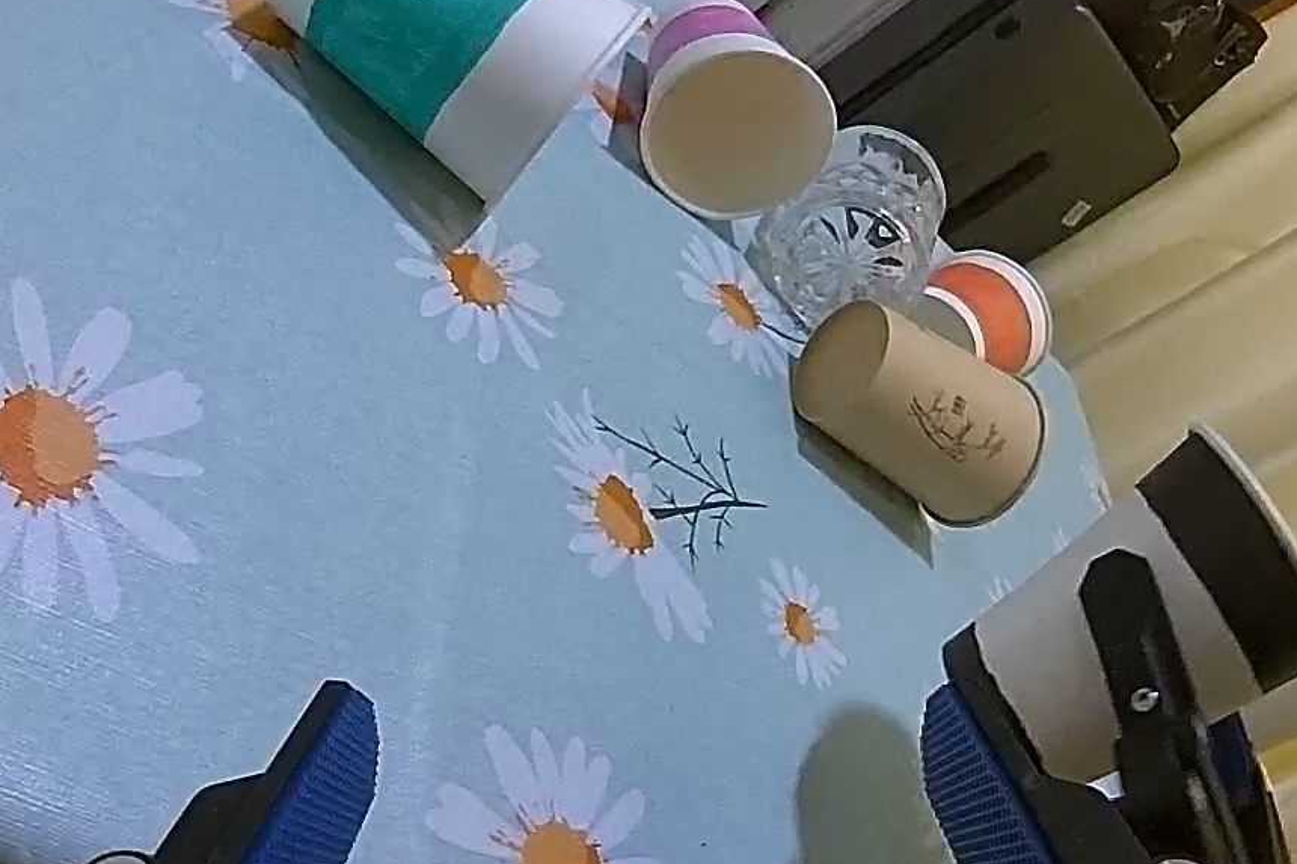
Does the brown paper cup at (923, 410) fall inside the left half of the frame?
No.
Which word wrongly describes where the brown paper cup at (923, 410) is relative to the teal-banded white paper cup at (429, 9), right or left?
Left.
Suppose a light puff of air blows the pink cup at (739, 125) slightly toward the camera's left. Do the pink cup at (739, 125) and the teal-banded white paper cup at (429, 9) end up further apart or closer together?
Closer together.
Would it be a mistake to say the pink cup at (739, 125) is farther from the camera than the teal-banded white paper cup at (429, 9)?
No.
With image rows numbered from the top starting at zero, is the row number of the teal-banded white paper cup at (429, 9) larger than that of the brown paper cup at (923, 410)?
No.
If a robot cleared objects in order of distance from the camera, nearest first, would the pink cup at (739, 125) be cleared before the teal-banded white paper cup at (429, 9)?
No.
